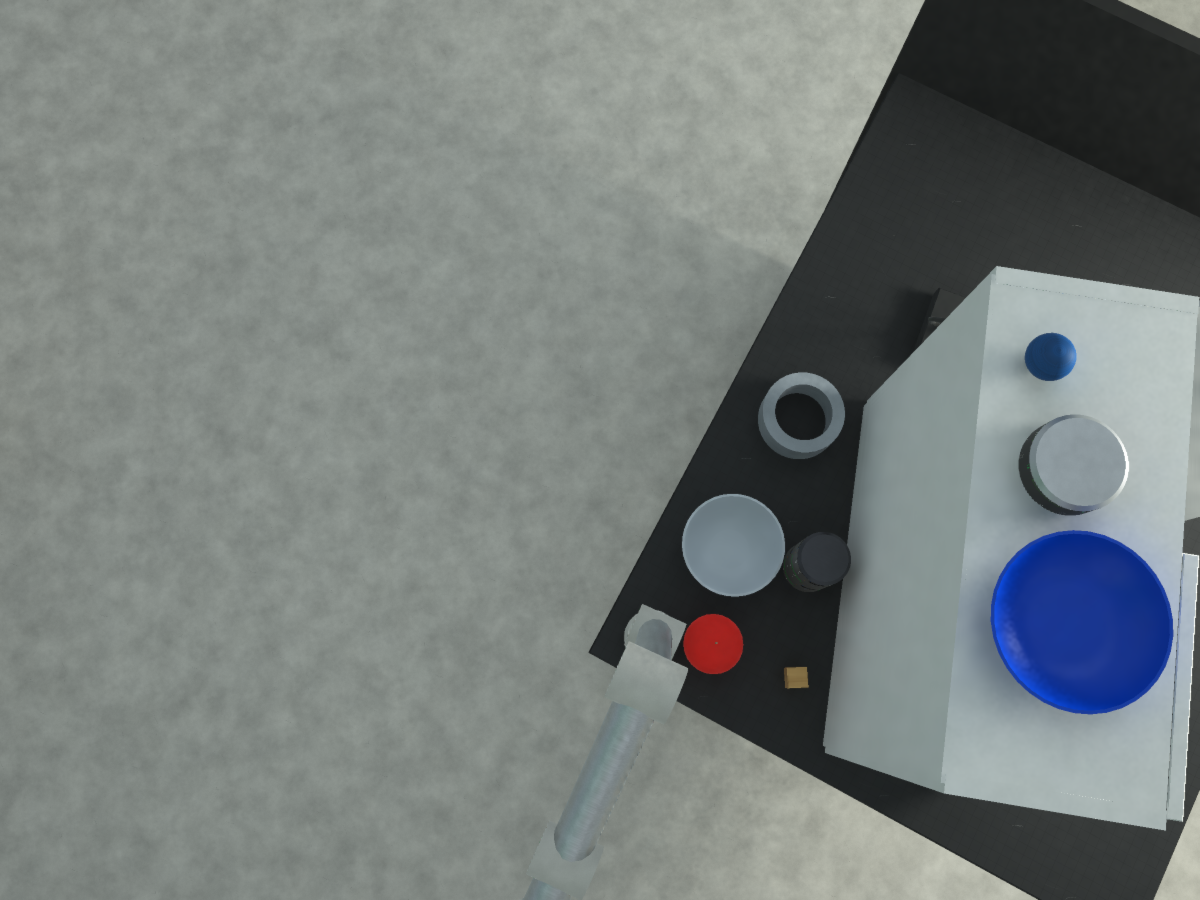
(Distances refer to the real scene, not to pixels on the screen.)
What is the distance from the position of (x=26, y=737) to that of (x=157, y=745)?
0.27m

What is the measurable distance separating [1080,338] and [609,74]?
5.894 ft

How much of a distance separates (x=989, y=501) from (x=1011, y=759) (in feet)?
0.72

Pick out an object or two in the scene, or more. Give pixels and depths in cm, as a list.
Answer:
- can (817, 562): 139.2 cm
- bowl (1082, 622): 98.0 cm

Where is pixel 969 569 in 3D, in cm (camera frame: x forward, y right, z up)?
(99.3, 32.2, -10.4)

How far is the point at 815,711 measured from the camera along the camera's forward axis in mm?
1477

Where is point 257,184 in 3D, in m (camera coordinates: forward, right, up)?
(2.557, -0.769, 0.596)

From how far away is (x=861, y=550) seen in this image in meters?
1.42

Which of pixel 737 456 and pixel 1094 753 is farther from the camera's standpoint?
pixel 737 456

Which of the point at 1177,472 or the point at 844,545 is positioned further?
the point at 844,545

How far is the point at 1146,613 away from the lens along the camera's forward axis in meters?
0.97

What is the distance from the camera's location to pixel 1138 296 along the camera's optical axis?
3.417 ft

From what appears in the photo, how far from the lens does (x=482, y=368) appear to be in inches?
97.37

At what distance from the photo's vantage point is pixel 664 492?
2.42 m

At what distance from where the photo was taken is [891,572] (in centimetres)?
124.8

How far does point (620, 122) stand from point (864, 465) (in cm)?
137.1

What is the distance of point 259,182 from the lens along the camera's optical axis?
255.8 centimetres

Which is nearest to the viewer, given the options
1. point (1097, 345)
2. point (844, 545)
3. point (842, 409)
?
point (1097, 345)
